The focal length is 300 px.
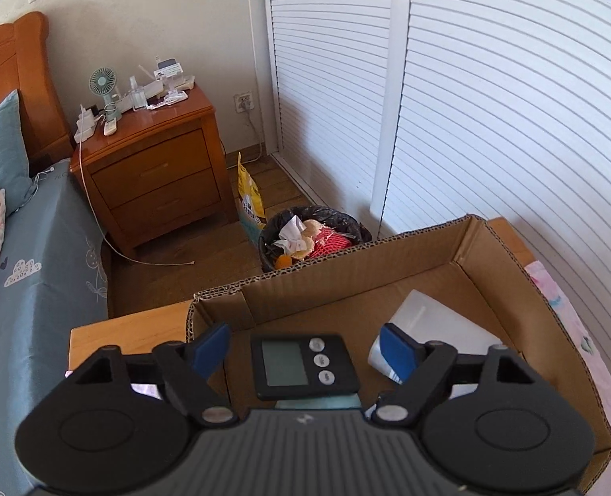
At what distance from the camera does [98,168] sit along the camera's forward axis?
69.5cm

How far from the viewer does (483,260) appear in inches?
9.30

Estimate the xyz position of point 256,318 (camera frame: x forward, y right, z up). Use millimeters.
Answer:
(234, -39, -57)

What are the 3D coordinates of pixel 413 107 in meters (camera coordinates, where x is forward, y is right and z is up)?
(0.513, 0.213, 0.279)

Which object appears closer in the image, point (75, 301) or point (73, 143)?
point (75, 301)

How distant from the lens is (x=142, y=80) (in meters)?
0.89

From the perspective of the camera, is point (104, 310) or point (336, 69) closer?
point (104, 310)

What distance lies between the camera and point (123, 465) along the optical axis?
1.37 inches

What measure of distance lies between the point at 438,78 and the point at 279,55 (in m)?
0.80

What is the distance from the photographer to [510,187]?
1.273ft

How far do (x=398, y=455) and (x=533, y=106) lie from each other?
1.496 ft

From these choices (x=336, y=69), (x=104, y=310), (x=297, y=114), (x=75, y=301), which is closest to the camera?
(x=75, y=301)

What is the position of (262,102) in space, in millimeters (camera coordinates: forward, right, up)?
(1221, -192, 663)

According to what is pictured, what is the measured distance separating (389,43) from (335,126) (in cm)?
40.2

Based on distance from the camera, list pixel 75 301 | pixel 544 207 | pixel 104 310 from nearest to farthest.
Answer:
pixel 544 207 < pixel 75 301 < pixel 104 310

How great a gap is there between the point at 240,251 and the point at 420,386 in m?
0.98

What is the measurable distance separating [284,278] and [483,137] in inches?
16.32

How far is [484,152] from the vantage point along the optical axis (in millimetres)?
409

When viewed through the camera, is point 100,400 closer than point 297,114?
Yes

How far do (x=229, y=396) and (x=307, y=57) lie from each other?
3.163 ft

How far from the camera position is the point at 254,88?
1.18m

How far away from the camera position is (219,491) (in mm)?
34

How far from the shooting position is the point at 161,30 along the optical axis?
796 millimetres
